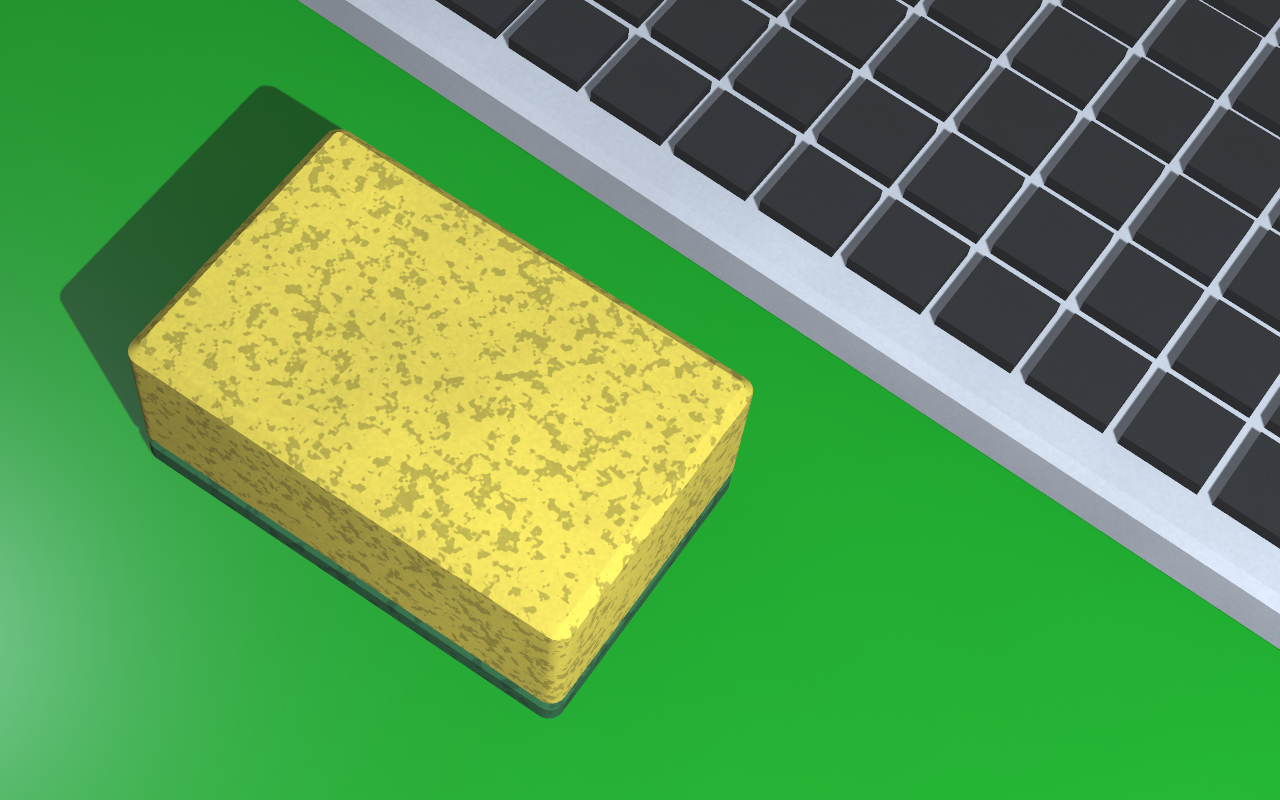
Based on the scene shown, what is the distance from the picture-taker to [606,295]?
0.37 meters

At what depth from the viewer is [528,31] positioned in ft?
1.37

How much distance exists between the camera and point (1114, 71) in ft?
1.41

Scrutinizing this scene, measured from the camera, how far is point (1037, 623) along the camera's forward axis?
0.39 m

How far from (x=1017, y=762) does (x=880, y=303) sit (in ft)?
0.27

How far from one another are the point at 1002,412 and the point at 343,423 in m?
0.12

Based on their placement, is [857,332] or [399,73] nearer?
[857,332]

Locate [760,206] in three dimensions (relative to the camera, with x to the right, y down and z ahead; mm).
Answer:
(22, -35, 406)

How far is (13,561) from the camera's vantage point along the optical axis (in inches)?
14.89

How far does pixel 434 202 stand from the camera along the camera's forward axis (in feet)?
1.23

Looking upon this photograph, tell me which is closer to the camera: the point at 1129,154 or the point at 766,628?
the point at 766,628

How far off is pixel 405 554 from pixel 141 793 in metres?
0.06

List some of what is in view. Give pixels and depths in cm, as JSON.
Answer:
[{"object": "sponge", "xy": [440, 417], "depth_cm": 35.6}]

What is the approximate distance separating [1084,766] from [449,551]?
114mm

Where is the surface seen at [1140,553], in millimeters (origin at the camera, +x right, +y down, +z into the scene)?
(87, 27, 393)

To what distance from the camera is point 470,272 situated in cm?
36.9

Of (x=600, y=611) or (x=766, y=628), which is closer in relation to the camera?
(x=600, y=611)

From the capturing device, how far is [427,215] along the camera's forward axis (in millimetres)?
374
